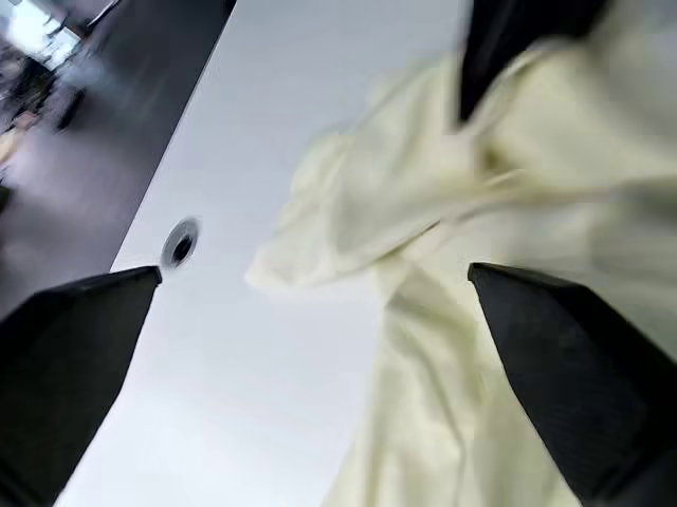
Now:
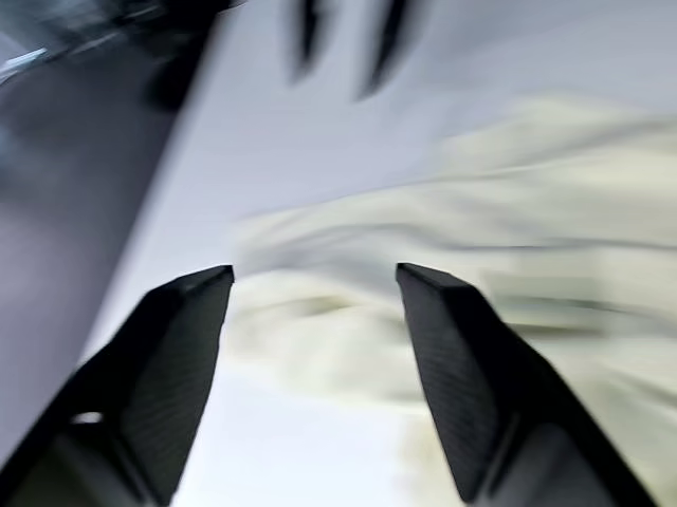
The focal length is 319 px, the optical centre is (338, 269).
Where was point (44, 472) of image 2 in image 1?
on the gripper
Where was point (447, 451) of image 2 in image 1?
on the gripper
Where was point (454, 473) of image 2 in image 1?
on the gripper
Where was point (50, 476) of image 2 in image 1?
on the gripper
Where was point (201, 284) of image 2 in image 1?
on the gripper
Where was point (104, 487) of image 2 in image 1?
on the gripper
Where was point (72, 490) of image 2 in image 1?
on the gripper
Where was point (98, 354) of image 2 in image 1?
on the gripper
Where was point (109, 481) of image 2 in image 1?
on the gripper
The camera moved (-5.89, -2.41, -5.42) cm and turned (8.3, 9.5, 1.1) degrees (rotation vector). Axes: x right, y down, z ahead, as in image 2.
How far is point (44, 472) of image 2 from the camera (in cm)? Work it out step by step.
Same point in image 1: it moves with the camera, so can't triangulate
Depth by eye ~ 4.4 cm
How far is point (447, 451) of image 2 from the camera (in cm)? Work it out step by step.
Same point in image 1: it moves with the camera, so can't triangulate
Depth by eye ~ 7.0 cm
